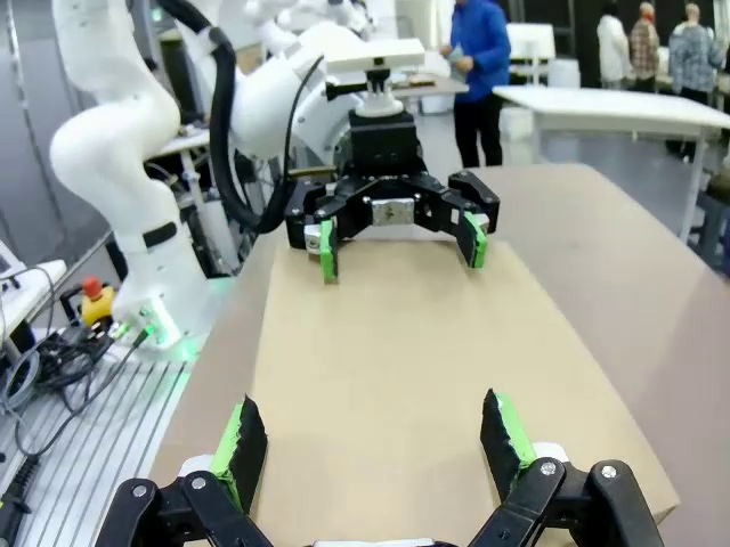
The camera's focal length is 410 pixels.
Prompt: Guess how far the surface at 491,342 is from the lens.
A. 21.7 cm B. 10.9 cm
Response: A

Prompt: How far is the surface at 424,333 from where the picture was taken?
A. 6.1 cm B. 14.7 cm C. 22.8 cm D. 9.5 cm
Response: C

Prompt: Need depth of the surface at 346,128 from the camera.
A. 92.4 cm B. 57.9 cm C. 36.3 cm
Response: C

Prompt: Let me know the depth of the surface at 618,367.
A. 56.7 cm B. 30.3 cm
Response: B

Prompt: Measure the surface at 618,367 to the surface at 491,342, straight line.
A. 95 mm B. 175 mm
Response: B

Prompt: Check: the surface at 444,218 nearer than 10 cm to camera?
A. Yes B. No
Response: B

